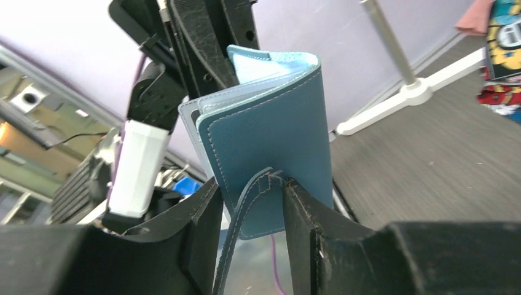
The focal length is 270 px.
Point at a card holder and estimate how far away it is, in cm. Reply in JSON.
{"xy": [255, 124], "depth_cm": 11.3}
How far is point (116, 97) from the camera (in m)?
0.63
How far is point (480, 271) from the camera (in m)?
0.03
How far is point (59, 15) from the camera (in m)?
0.52
